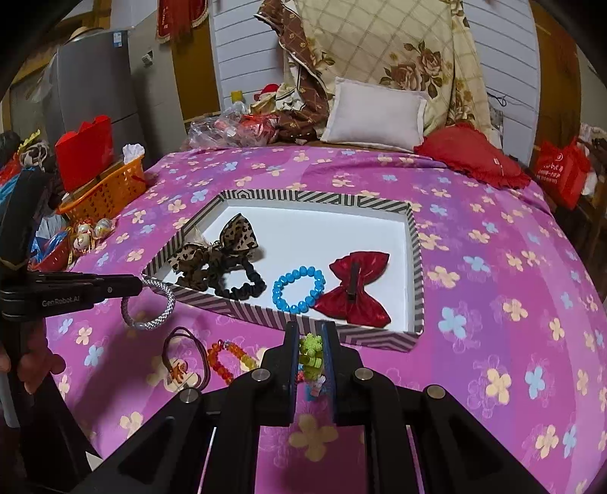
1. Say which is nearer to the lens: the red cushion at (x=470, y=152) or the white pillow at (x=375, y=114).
The red cushion.
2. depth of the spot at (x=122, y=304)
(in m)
0.166 m.
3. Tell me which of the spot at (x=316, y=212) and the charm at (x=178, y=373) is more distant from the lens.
The spot at (x=316, y=212).
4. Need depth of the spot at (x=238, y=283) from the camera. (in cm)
27.4 cm.
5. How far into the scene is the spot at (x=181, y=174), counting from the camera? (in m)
0.628 m.
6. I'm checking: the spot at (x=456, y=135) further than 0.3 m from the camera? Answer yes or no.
Yes.
